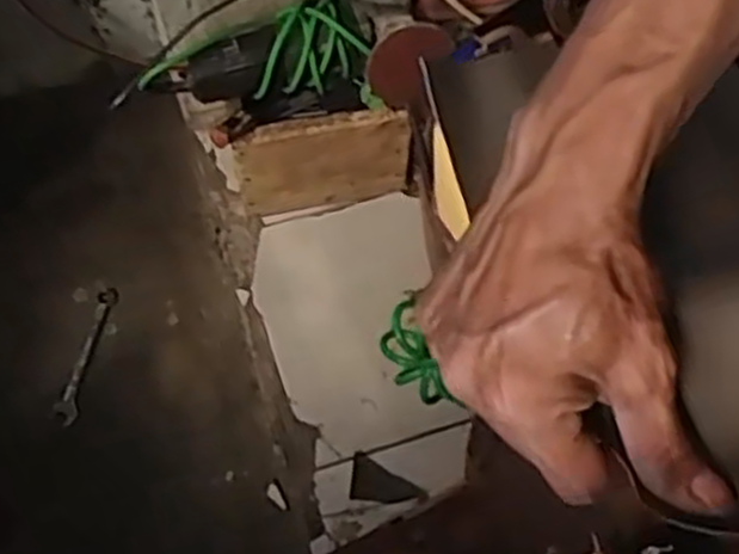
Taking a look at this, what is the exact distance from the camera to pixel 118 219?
111.3cm

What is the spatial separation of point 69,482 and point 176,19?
0.499 m

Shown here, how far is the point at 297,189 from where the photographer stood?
107.6 cm

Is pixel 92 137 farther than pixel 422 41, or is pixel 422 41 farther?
pixel 92 137

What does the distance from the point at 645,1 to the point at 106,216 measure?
0.892 metres

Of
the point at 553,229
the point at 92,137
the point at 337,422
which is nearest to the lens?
the point at 553,229

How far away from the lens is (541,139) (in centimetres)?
33.9

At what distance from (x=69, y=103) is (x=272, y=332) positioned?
15.58 inches

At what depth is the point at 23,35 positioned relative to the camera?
1.061 metres

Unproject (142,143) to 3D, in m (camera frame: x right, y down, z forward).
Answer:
(-0.277, -0.162, 1.141)

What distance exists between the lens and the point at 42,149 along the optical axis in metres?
1.120

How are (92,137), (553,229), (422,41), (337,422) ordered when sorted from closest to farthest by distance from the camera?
1. (553,229)
2. (422,41)
3. (337,422)
4. (92,137)

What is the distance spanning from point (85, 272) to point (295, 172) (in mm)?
273

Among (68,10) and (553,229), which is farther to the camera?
(68,10)

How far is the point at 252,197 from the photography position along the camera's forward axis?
42.27 inches

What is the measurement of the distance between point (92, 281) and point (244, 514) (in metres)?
0.321

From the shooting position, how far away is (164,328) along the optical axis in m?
1.069

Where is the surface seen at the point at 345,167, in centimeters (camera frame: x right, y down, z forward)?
(-2.7, -12.3, 105.5)

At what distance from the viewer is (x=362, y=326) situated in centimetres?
106.7

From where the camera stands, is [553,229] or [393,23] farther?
[393,23]

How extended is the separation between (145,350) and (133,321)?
1.44 inches

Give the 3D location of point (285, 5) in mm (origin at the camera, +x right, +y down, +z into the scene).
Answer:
(-89, -288, 993)

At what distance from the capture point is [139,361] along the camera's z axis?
3.447 feet
